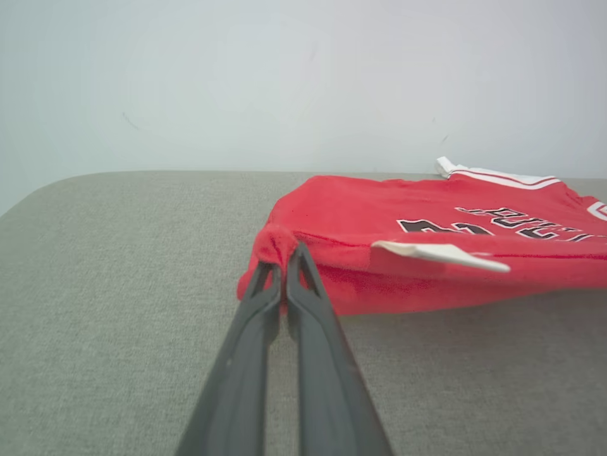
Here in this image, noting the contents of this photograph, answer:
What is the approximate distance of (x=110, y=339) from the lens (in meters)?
0.190

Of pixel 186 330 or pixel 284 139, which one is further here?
pixel 284 139

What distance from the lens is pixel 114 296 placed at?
21.6cm

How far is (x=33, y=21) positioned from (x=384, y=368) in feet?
2.061

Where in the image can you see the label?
(439, 251)

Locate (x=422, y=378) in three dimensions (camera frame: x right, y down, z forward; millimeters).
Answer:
(70, 88, 189)

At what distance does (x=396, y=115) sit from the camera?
0.549 metres

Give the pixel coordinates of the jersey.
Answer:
(355, 209)

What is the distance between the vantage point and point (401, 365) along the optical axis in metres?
0.193

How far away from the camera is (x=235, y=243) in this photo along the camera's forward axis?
0.268m

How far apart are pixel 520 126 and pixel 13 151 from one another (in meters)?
0.931

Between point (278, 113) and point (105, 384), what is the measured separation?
46.0 centimetres

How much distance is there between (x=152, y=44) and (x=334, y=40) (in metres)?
0.278

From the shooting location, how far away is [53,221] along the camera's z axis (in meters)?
0.294

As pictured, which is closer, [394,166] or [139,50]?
[139,50]

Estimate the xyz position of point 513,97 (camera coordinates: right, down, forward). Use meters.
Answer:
(0.366, -0.228, 0.554)

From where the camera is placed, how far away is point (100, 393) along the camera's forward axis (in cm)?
16.5

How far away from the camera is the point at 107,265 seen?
0.242 meters

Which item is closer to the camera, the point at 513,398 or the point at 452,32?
the point at 513,398
